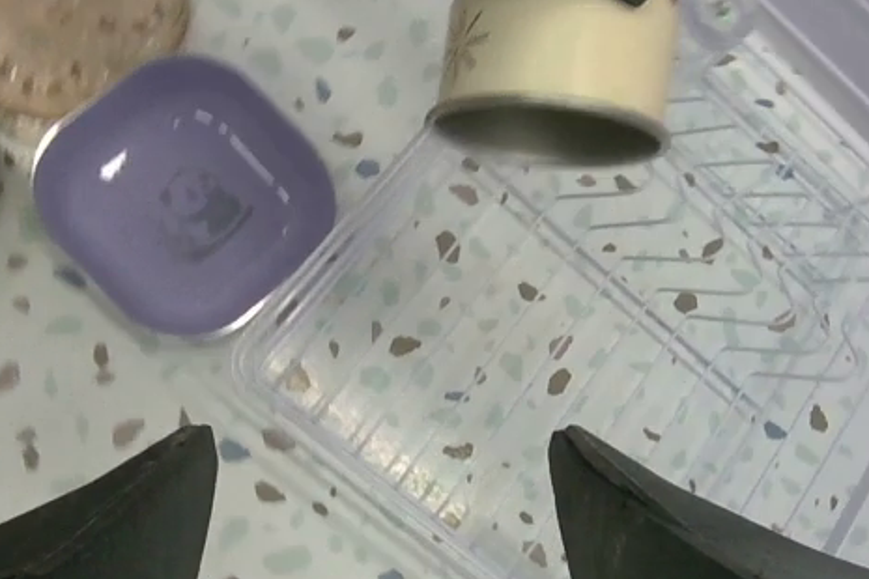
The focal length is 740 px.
Which way, left or right, should a helper shove the beige cup, as seen by the camera, so the gap between it and the gripper shrinks?
A: right
B: left
-> B
To tap the beige cup on the edge farthest from the gripper, which edge should the gripper aim for, left or right as seen by the camera?
A: right
B: left
-> A
